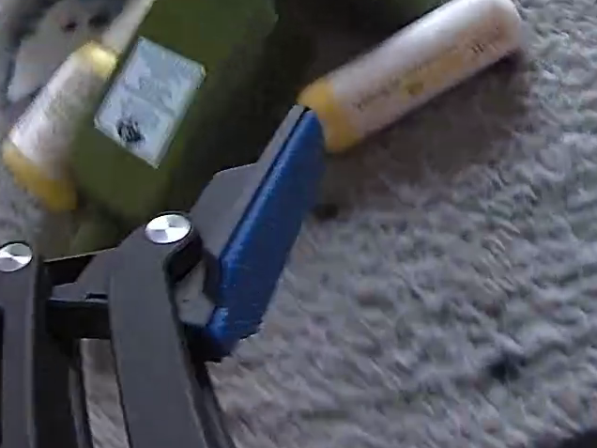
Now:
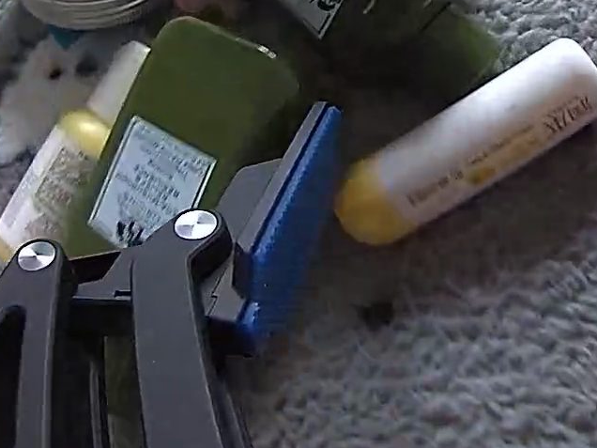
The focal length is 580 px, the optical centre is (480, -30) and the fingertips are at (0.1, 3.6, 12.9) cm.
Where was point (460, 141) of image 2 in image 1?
[399, 59]
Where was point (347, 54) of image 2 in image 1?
out of view
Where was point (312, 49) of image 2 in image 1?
out of view
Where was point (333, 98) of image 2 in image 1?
[304, 30]
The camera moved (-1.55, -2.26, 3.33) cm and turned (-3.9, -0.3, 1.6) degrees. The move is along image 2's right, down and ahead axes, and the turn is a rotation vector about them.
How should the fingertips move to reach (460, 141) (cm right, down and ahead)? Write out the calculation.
Same point in image 1: (399, 59)
Lens distortion: small
With the camera's turn undone = (399, 59) rotated by (3.9, 0.3, -1.6) degrees = (405, 21)
Disparity in y = 21 - 141 = -120 px
Pixels from centre = 21 - (-30) = 51 px
Depth = (focal length × move down - pixels from centre × move ahead) / disparity = (580 × (-2.26) - 51 × 3.33) / (-120) = (-1310.8 - 169.83) / (-120) = -1480.63 / (-120) = 12.3 cm
Right of the camera = (x - centre x) × depth / focal length = (460 - 480) × 12.3 / 580 = -0.4 cm
Down from the camera = (y - centre y) × depth / focal length = (141 - (-30)) × 12.3 / 580 = 3.6 cm
From the fingertips = (right, down, depth) - fingertips = (-0.4, 3.6, 12.3) - (0.1, 3.6, 12.9) = (-0.5, 0.0, -0.6) cm
Between the fingers? yes
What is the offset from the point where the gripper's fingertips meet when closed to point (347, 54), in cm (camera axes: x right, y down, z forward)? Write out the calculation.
Same point in image 1: out of view, so can't triangulate
Estimated depth ≈ 13.5 cm
Right of the camera = (x - centre x) × depth / focal length = (347 - 480) × 13.5 / 580 = -3.1 cm
Down from the camera = (y - centre y) × depth / focal length = (54 - (-30)) × 13.5 / 580 = 2.0 cm
From the fingertips = (right, down, depth) - fingertips = (-3.1, 2.0, 13.5) - (0.1, 3.6, 12.9) = (-3.2, -1.6, 0.6) cm
Between the fingers? maybe
